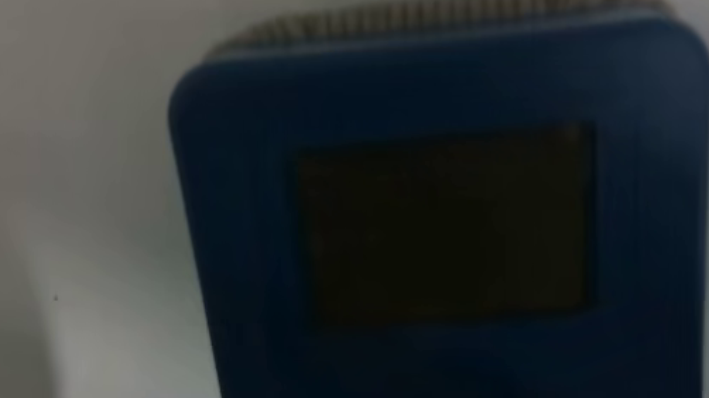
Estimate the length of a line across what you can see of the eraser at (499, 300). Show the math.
Physical size ≈ 5.4 cm
Opposite edges: (204, 300), (704, 300)
Apparent size = 704 - 204 = 500 px
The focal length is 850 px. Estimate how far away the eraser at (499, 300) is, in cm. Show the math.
Distance from the camera = focal length × physical size / apparent size = 850 × 5.4 / 500 = 9.2 cm
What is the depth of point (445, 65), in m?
0.085
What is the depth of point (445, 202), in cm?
9.0
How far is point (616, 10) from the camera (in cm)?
8.7
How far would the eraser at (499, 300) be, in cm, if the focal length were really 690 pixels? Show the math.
Distance from the camera = focal length × physical size / apparent size = 690 × 5.4 / 500 = 7.5 cm
